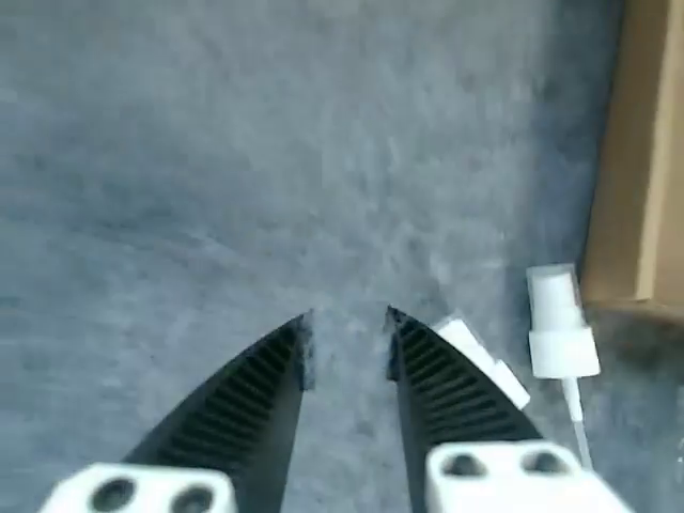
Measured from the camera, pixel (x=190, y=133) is 202 mm away.
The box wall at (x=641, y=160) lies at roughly 161 mm from the camera.
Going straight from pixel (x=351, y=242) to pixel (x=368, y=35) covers 88 mm.
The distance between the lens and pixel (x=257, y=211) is 197 mm.
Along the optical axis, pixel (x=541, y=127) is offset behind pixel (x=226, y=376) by 90 mm.
